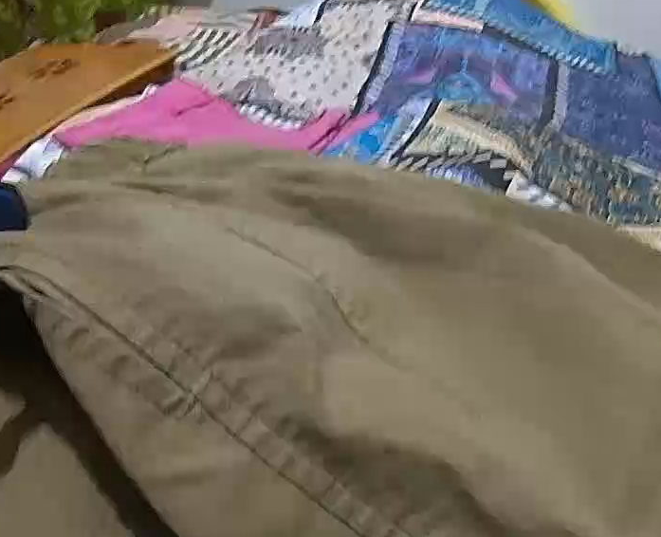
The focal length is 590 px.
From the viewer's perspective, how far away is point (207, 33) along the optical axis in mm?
993

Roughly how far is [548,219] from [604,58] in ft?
1.779

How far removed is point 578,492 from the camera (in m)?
0.143

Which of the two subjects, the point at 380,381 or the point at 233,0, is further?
the point at 233,0

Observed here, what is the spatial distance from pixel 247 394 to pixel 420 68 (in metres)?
0.584

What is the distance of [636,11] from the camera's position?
4.014ft

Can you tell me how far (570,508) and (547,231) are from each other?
0.159 metres

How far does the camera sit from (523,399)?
164 mm

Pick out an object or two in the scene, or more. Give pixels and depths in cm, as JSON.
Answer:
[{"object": "pants", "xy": [388, 374], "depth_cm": 14.0}]

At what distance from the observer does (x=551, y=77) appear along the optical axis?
0.615m

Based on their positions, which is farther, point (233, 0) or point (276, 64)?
point (233, 0)

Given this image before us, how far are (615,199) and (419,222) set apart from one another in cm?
22.5

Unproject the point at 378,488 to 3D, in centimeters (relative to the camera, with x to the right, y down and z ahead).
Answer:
(1.1, 4.5, 11.5)

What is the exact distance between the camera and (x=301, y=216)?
206 mm

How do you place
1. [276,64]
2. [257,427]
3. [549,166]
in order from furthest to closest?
1. [276,64]
2. [549,166]
3. [257,427]

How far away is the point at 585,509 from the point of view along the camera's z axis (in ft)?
0.454

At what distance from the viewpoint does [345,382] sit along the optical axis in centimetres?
12.9

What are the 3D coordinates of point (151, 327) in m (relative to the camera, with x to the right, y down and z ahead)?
(-0.039, 0.012, 0.123)
